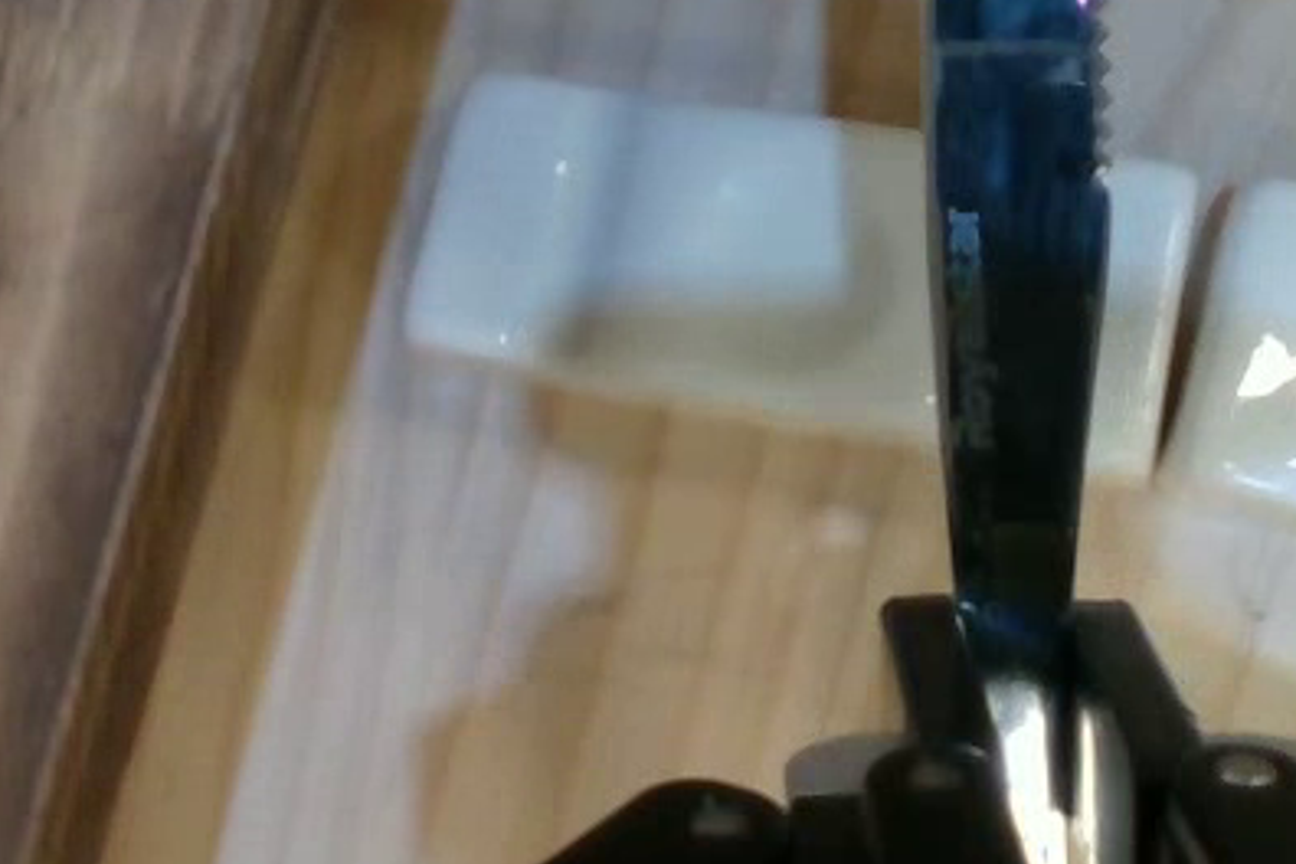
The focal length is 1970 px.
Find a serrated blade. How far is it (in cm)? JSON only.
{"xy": [1032, 319], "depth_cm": 16.2}
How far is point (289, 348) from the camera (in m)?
0.303
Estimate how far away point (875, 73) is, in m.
0.287
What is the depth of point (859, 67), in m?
0.288
